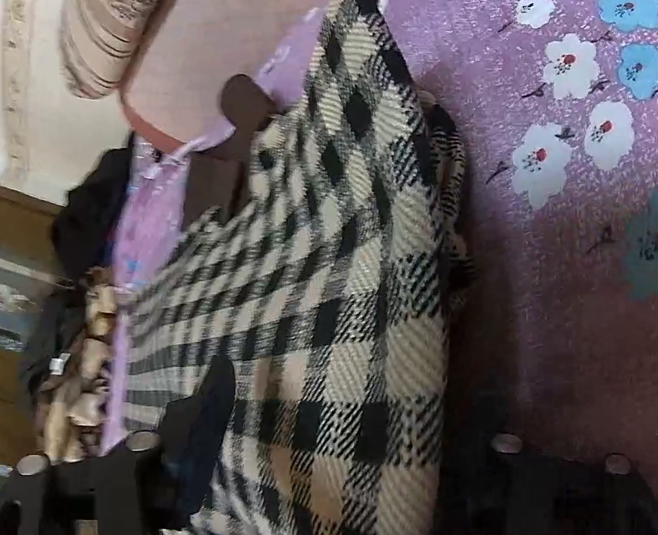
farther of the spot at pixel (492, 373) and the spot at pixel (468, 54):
the spot at pixel (468, 54)
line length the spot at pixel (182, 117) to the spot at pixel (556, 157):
61 cm
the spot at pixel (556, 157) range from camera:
10 cm
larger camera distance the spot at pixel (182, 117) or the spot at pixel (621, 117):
the spot at pixel (182, 117)
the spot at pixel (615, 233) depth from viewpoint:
8 cm
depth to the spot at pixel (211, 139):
51 cm
